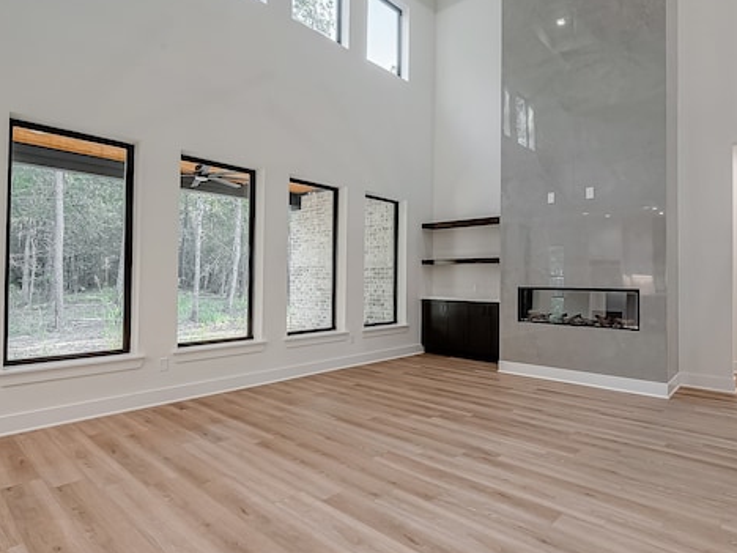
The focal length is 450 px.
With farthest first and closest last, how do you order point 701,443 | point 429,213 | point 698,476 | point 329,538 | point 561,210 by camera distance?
point 429,213 > point 561,210 > point 701,443 > point 698,476 > point 329,538

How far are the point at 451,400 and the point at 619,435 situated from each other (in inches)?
58.4

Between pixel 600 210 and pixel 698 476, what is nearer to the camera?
pixel 698 476

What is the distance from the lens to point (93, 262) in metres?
4.11

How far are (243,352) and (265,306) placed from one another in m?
0.53

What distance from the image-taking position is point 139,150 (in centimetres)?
424

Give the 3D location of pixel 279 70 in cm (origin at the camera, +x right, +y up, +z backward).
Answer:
(-97, 230, -527)

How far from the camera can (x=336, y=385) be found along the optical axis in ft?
16.0

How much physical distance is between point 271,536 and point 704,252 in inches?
194

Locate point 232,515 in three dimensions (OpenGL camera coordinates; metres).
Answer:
(-0.63, -1.13, -2.18)

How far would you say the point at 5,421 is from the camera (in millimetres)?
3532

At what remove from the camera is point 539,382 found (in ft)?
16.0

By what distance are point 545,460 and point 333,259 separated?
390 centimetres

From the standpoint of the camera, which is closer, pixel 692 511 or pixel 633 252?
pixel 692 511

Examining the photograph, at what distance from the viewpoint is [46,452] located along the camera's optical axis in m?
3.12

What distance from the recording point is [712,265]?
447cm

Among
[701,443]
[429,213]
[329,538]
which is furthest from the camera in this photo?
[429,213]

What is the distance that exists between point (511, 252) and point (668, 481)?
3410 millimetres

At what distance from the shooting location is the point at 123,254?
4.25m

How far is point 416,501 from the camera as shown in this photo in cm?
225

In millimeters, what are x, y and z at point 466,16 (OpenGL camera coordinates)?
(1549, 4006, -7006)

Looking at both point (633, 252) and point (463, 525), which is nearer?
point (463, 525)

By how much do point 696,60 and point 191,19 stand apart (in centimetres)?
522
